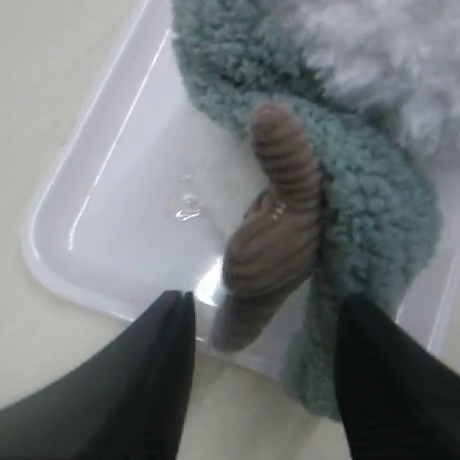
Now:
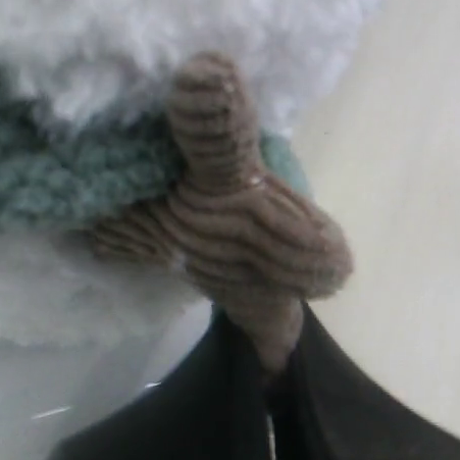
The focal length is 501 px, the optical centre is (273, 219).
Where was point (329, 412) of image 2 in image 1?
on the gripper
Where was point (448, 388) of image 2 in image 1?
out of view
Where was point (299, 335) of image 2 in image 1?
on the gripper
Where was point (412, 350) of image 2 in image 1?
out of view
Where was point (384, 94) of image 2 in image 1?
out of view
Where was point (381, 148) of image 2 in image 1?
out of view
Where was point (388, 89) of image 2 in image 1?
out of view
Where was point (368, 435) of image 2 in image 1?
on the gripper
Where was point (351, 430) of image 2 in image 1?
on the gripper
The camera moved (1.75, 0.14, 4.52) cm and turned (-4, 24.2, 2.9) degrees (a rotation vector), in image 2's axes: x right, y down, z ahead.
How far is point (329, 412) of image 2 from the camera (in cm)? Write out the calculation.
In image 1: it moves with the camera, so can't triangulate
Estimated depth ≈ 6.8 cm
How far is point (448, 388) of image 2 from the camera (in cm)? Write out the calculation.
In image 1: out of view, so can't triangulate
Estimated depth ≈ 27.9 cm
